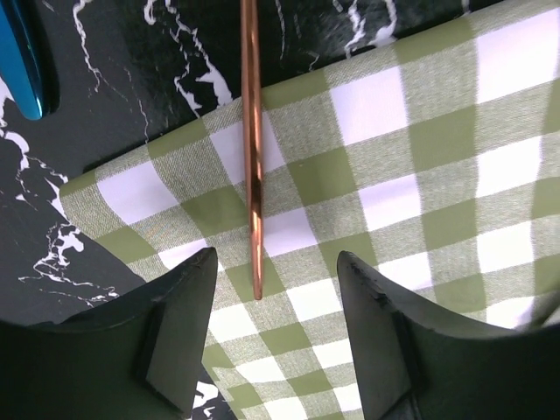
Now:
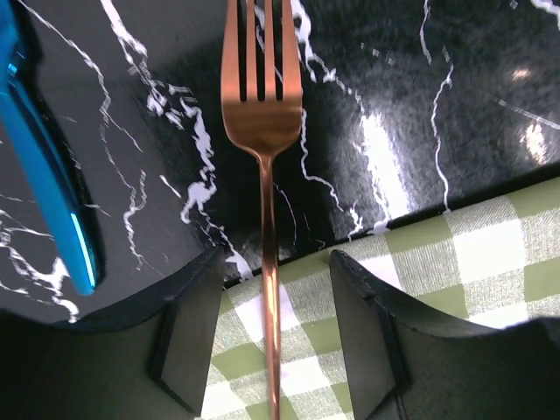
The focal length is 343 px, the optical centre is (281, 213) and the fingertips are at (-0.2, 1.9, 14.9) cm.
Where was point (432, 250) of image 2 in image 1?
[449, 58]
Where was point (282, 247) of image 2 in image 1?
[267, 62]
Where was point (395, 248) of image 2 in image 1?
[404, 59]
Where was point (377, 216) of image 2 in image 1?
[381, 20]
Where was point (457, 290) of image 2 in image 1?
[469, 112]
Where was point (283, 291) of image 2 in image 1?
[266, 121]
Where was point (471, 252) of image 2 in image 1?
[493, 60]
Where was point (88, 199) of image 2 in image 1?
out of view
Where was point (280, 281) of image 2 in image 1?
[263, 108]
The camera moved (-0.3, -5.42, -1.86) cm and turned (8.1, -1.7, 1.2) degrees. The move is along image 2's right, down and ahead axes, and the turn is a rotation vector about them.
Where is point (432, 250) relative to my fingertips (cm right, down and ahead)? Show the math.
In image 1: (449, 58)
Lens distortion: small
With the camera's turn undone = (449, 58) rotated by (-8.1, 1.7, -1.2) degrees = (450, 108)
Shift in y = 108 - 250 = -142 px
Pixels from centre = 108 - 213 = -105 px
Depth = (focal length × move down - pixels from centre × move ahead) / shift = (343 × (-5.42) - (-105) × (-1.86)) / (-142) = (-1859.06 - 195.3) / (-142) = -2054.36 / (-142) = 14.5 cm
Right of the camera = (x - centre x) × depth / focal length = (432 - 281) × 14.5 / 343 = 6.4 cm
Down from the camera = (y - centre y) × depth / focal length = (250 - 213) × 14.5 / 343 = 1.6 cm
Offset = (right, down, depth) - fingertips = (6.4, 1.6, 14.5) - (-0.2, 1.9, 14.9) = (6.6, -0.3, -0.4) cm
Would closing now pinch that exact spot? no
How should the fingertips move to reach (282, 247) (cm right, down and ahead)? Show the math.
In image 1: (267, 62)
Lens distortion: small
With the camera's turn undone = (267, 62) rotated by (-8.1, 1.7, -1.2) degrees = (275, 117)
Shift in y = 117 - 247 = -130 px
Pixels from centre = 117 - 213 = -96 px
Depth = (focal length × move down - pixels from centre × move ahead) / shift = (343 × (-5.42) - (-96) × (-1.86)) / (-130) = (-1859.06 - 178.56) / (-130) = -2037.62 / (-130) = 15.7 cm
Right of the camera = (x - centre x) × depth / focal length = (282 - 281) × 15.7 / 343 = 0.0 cm
Down from the camera = (y - centre y) × depth / focal length = (247 - 213) × 15.7 / 343 = 1.6 cm
Offset = (right, down, depth) - fingertips = (0.0, 1.6, 15.7) - (-0.2, 1.9, 14.9) = (0.2, -0.3, 0.8) cm
Would closing now pinch that exact spot? maybe
